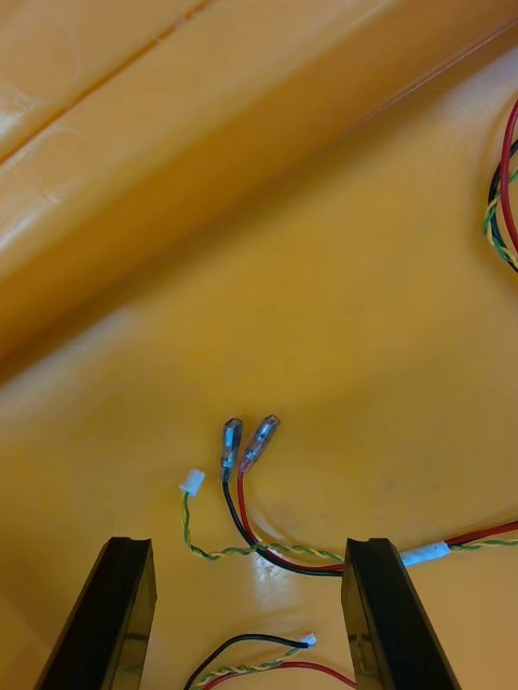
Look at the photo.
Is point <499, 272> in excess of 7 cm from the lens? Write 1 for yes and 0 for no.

1

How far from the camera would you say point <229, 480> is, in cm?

15.3

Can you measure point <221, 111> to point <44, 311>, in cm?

7.7

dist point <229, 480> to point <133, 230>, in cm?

9.7

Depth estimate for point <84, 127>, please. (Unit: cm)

6.7

